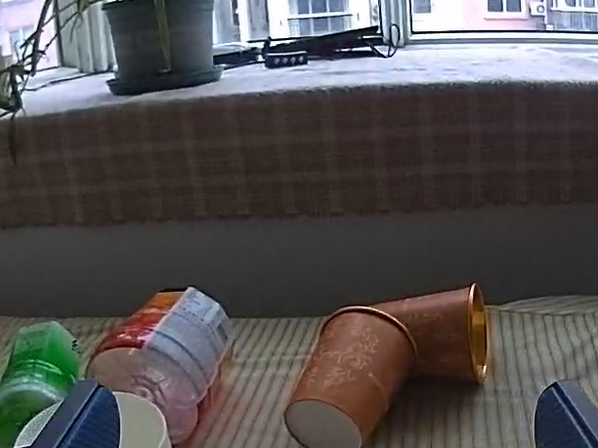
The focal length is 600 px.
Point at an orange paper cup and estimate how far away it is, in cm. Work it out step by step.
Location: (363, 357)
Edges: (307, 361), (390, 403)
Size in the image = √((390 − 307)² + (403 − 361)²) = 93 px
Physical size ≈ 5.7 cm
Distance = focal length × physical size ÷ size in the image = 600 × 5.7 ÷ 93 = 36.8 cm
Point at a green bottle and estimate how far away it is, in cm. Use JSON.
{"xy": [37, 379], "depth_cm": 34.4}
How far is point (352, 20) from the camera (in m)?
1.30
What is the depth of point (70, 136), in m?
0.60
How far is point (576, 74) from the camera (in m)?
0.58
